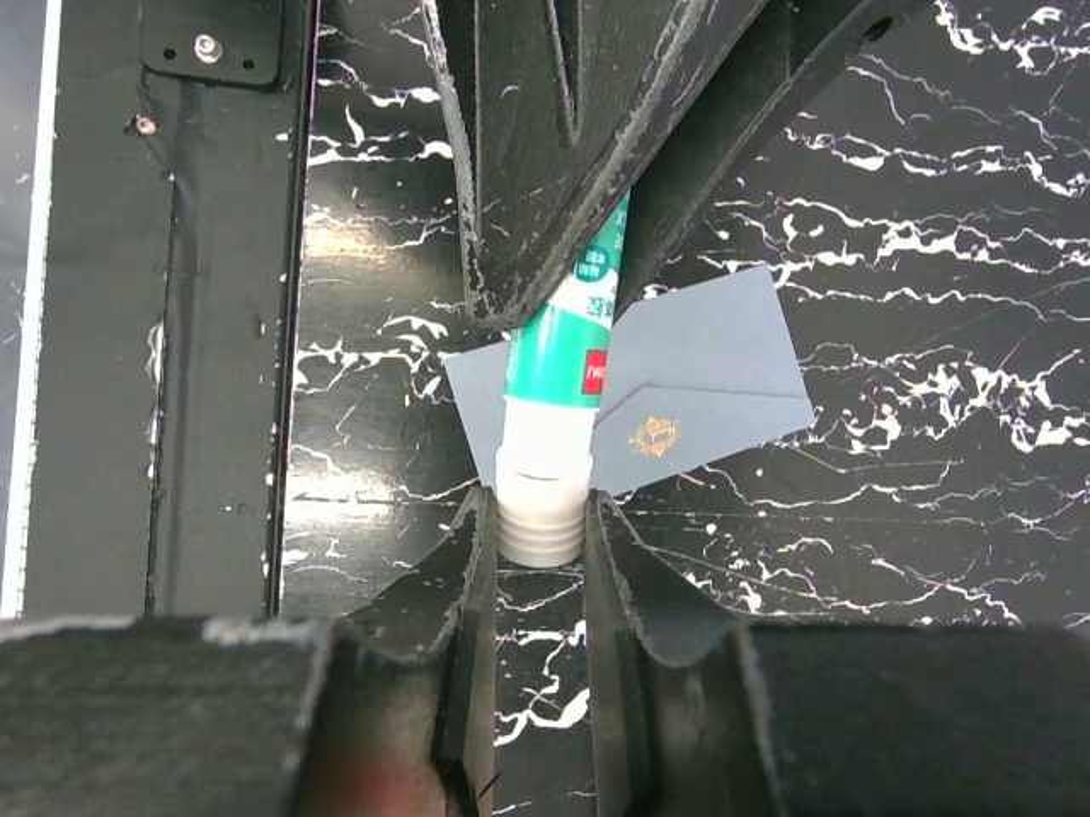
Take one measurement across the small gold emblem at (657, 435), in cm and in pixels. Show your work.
True size ≈ 2.8 cm
Endpoints: (640, 452), (672, 421)
Size in the image = √((672 - 640)² + (452 - 421)²) = 45 px
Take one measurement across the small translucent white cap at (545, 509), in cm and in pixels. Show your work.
True size ≈ 1.7 cm
Endpoints: (497, 506), (583, 513)
Size in the image = √((583 - 497)² + (513 - 506)²) = 86 px
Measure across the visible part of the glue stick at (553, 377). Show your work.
True size ≈ 1.8 cm
Endpoints: (508, 371), (603, 384)
Size in the image = √((603 - 508)² + (384 - 371)²) = 96 px
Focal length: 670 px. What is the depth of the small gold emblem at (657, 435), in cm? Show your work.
Distance = focal length × true size / size in the image = 670 × 2.8 / 45 = 41.7 cm
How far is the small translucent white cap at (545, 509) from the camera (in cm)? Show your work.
Distance = focal length × true size / size in the image = 670 × 1.7 / 86 = 13.2 cm
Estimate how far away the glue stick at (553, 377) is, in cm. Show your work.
Distance = focal length × true size / size in the image = 670 × 1.8 / 96 = 12.6 cm
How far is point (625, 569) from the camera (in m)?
0.10
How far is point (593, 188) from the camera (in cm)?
10.7
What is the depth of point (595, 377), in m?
0.13
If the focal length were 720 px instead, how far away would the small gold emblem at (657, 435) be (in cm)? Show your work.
Distance = focal length × true size / size in the image = 720 × 2.8 / 45 = 44.8 cm
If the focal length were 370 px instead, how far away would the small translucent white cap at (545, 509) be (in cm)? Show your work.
Distance = focal length × true size / size in the image = 370 × 1.7 / 86 = 7.3 cm
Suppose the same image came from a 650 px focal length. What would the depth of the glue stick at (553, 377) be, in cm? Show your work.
Distance = focal length × true size / size in the image = 650 × 1.8 / 96 = 12.2 cm
